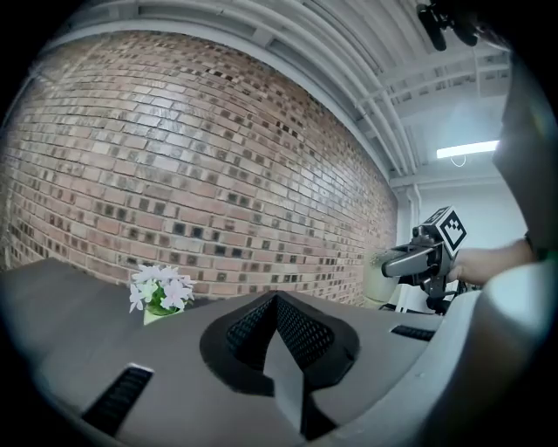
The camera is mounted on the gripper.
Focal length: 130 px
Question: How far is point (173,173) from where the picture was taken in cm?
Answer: 44.1

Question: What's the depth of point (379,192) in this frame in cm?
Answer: 160.8

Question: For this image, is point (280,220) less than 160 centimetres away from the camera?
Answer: yes

